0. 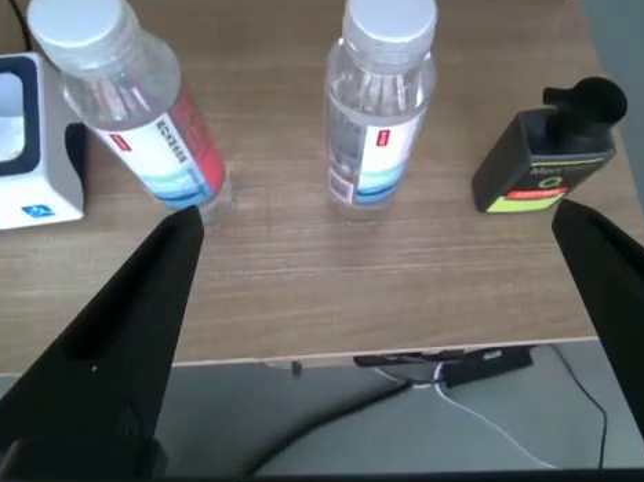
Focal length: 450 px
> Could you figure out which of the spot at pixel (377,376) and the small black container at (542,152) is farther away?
The spot at pixel (377,376)
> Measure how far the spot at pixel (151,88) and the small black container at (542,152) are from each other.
Around 23.8cm
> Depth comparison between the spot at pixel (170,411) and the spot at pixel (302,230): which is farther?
The spot at pixel (170,411)
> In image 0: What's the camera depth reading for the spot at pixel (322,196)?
Around 38.7cm
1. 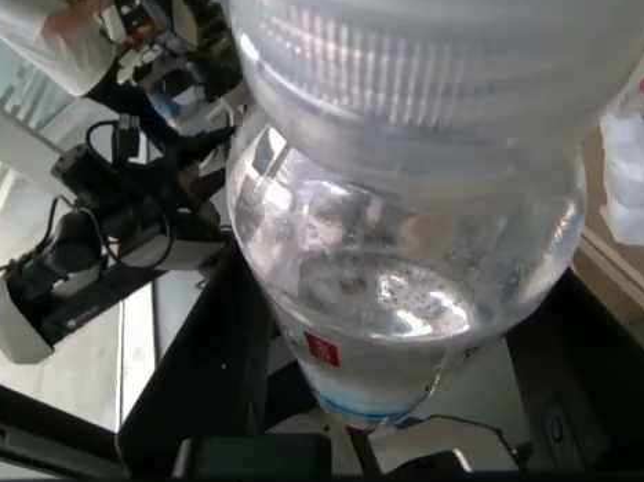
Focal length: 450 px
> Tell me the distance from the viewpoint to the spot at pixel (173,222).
Around 62.2cm
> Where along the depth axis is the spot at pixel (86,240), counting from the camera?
Around 60.2cm
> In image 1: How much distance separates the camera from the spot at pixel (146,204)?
Around 60.5cm
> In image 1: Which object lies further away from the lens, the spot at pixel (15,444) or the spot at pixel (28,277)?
The spot at pixel (28,277)
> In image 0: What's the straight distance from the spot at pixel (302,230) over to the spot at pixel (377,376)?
Around 74.5cm
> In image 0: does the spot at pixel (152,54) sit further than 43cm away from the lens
No
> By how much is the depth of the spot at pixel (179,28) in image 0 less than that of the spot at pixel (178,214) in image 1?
20.0cm
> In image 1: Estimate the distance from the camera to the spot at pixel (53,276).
Around 63.2cm
